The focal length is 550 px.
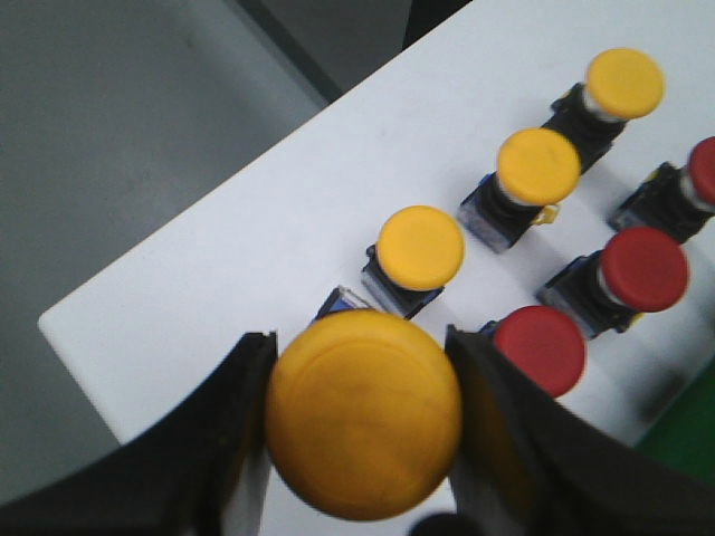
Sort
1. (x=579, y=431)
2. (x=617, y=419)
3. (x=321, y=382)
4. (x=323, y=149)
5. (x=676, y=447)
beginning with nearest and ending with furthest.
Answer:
(x=579, y=431)
(x=321, y=382)
(x=676, y=447)
(x=617, y=419)
(x=323, y=149)

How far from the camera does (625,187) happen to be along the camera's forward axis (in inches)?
13.24

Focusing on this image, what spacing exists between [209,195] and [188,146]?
0.915 meters

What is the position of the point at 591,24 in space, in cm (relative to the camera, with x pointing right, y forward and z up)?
(15.7, 37.2, 14.8)

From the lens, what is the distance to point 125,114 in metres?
1.189

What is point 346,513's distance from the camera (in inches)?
3.88

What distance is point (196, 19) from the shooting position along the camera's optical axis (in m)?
1.268

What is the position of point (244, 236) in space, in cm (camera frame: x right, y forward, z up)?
(-6.5, 31.3, 0.4)

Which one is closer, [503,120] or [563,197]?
[563,197]

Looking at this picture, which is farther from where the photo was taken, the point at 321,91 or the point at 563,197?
the point at 321,91

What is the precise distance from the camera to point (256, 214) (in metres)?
0.317

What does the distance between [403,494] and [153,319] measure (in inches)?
9.03

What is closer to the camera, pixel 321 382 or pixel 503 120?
pixel 321 382

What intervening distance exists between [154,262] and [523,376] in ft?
0.821

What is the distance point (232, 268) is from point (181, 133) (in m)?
0.962

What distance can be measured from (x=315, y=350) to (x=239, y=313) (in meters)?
0.204

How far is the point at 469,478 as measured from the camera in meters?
0.104

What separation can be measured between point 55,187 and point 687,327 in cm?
116.1

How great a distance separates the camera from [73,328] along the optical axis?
291mm

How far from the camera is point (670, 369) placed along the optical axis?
303mm

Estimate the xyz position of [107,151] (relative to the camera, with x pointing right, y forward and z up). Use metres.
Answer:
(-0.528, 1.161, 0.193)

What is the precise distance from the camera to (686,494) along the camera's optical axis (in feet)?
0.211

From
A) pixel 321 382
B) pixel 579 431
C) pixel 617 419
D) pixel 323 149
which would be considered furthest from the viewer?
pixel 323 149
